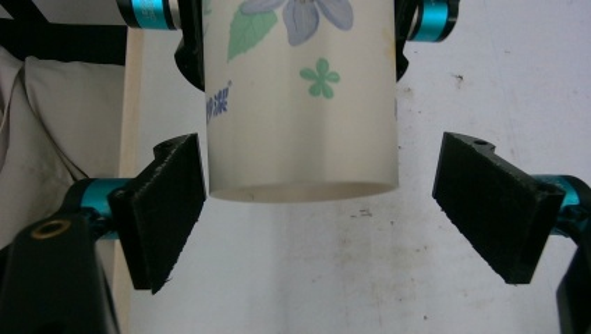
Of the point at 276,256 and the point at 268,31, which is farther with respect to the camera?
the point at 276,256

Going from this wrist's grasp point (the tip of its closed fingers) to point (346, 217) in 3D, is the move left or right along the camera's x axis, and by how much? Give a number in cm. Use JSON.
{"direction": "right", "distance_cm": 2.8}

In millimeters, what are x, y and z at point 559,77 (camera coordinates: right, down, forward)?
(237, -80, 270)

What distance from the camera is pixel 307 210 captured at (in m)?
0.219

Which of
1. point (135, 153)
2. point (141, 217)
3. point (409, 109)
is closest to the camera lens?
point (141, 217)

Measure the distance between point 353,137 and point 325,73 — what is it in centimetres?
1.9

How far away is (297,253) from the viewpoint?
212 mm

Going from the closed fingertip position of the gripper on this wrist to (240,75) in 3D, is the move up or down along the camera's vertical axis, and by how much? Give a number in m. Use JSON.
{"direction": "up", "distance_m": 0.032}

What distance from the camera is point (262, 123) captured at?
8.2 centimetres

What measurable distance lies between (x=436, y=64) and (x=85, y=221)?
0.274 meters

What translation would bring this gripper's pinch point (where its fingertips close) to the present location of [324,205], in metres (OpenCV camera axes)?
(0.012, 0.022, 0.108)

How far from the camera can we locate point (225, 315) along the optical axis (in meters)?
0.198

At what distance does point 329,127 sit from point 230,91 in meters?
0.030

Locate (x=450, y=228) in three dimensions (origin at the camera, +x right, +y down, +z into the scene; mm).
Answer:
(117, 47, 228)

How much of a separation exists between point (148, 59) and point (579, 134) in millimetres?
363

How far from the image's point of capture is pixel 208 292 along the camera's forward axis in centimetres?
20.0

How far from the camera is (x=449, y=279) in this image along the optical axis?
0.721ft

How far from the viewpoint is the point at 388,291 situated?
213 mm

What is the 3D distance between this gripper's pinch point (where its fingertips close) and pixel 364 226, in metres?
0.122

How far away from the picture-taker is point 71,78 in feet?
1.171

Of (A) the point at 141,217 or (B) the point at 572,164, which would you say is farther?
(B) the point at 572,164

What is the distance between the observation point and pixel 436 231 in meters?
0.226

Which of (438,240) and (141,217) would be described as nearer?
(141,217)

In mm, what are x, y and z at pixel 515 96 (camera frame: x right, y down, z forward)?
(190, -61, 260)

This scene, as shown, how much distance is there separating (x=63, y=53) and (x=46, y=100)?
0.147 meters

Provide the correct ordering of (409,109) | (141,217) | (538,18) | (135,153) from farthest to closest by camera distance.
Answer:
(538,18) → (409,109) → (135,153) → (141,217)
